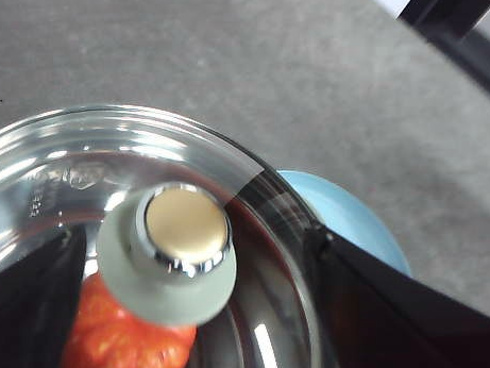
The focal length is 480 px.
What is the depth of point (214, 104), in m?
0.587
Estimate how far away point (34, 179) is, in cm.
29.4
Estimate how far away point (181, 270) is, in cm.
20.5
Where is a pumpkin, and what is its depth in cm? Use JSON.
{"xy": [128, 346], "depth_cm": 26.3}
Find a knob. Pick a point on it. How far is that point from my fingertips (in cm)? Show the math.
Where the fingertips would meet: pixel (196, 238), depth ~ 13.3 cm
Knob: pixel (173, 251), depth ~ 20.8 cm
Forward = object depth - fingertip depth = 20.8 - 13.3 = 7.5 cm
Right of the fingertips ~ -1.0 cm
Down from the fingertips ~ 2.1 cm
Straight-line distance = sqrt(forward**2 + right**2 + down**2) = sqrt(7.5**2 + (-1.0)**2 + 2.1**2) = 7.9 cm
